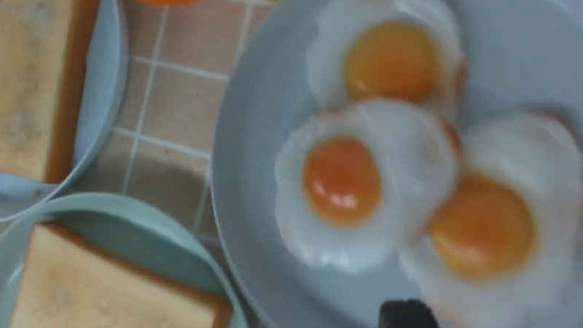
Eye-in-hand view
What's the distance to pixel (23, 268) from the camera position? Give it in centimetres. Digits only.
37.0
Compute the depth of pixel (224, 129) in camera coordinates. Give it in centimetres. Digits only.
31.6
the depth at pixel (305, 100)? Give it in centimetres. Digits only.
31.3
distance camera pixel (530, 166)
Give it in centimetres. Digits only.
26.7
Does pixel (85, 318) fall at a range of less than 51 cm from the camera? True or false?
true
how far away is pixel (366, 312) from the camera in this shot
Give it in centimetres. Digits only.
29.2
